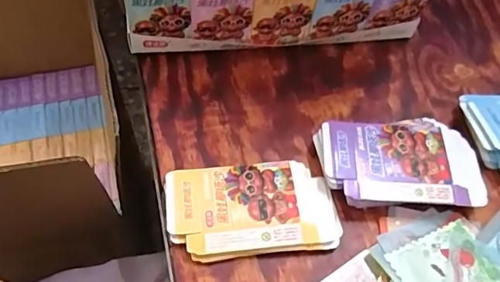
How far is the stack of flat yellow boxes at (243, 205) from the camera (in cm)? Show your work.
Edges: (166, 220), (334, 205)
Actual size ≈ 15.8 cm
Size in the image = √((334 - 166)² + (220 - 205)²) = 169 px
Focal length ≈ 470 px
Depth = focal length × actual size / size in the image = 470 × 15.8 / 169 = 43.9 cm
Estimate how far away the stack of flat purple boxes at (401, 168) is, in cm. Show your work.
Edges: (317, 152), (478, 163)
Actual size ≈ 15.9 cm
Size in the image = √((478 - 317)² + (163 - 152)²) = 161 px
Depth = focal length × actual size / size in the image = 470 × 15.9 / 161 = 46.4 cm
